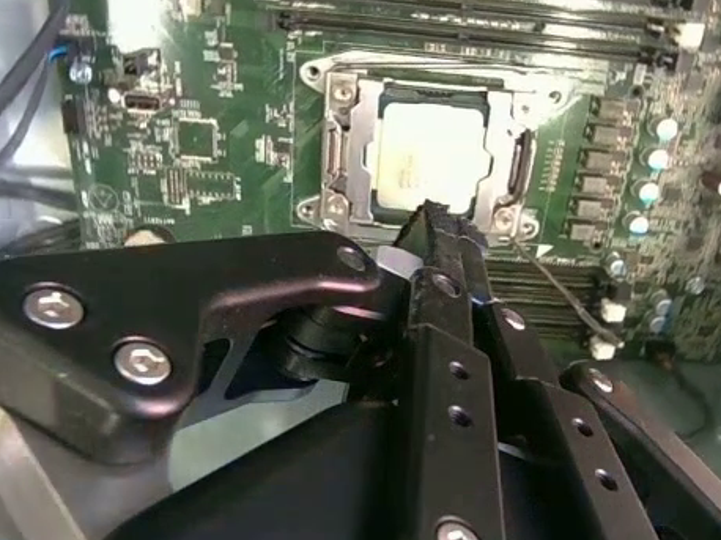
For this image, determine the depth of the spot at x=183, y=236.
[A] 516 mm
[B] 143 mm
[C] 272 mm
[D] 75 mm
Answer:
C
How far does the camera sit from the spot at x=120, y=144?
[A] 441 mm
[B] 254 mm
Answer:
B
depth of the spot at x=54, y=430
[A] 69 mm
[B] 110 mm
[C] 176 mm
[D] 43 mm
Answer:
A
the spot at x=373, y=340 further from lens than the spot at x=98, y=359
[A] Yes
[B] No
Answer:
A
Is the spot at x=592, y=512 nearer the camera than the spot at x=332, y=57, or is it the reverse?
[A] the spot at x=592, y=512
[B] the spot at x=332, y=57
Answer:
A
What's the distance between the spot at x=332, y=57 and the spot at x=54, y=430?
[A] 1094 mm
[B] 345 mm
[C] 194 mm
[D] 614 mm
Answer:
C
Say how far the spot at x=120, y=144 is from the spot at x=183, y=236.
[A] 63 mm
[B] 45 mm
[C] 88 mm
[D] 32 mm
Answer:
B
